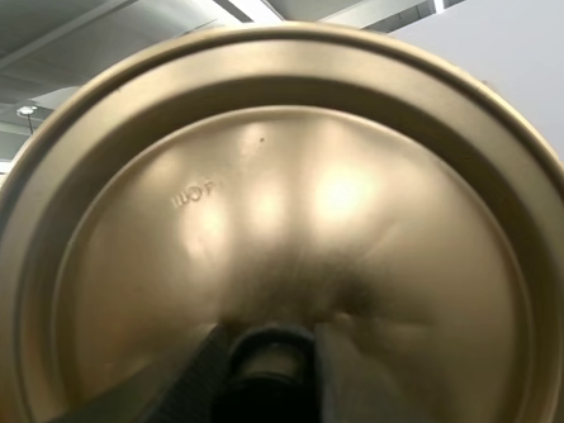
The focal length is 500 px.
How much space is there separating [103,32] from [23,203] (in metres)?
3.647

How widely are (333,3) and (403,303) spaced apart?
12.947 ft

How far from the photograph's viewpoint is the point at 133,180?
0.150 m

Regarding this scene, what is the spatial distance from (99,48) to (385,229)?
12.683 ft

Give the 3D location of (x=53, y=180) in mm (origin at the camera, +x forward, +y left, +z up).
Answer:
(144, 64, 9)

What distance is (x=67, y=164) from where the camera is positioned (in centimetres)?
14.4

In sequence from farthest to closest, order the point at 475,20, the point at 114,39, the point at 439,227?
the point at 114,39 → the point at 475,20 → the point at 439,227

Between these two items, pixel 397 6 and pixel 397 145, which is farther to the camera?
pixel 397 6

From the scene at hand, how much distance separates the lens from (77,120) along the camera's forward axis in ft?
0.471

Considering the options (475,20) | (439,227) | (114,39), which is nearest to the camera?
(439,227)

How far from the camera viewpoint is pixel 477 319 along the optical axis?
138 mm

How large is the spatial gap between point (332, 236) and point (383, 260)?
0.016m

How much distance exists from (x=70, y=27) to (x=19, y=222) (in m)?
3.585

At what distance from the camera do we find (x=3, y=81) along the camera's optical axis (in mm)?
3657

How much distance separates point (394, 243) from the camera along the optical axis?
0.457 ft

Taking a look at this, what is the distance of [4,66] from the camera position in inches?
136.67

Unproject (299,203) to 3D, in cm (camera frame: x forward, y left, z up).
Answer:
(14.2, -0.5, 0.2)

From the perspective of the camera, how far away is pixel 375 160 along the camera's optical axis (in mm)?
141

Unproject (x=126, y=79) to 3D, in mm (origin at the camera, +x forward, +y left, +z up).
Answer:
(143, 44, 37)

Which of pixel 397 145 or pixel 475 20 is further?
pixel 475 20

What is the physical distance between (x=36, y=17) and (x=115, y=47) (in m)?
0.594

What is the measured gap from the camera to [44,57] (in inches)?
137.70
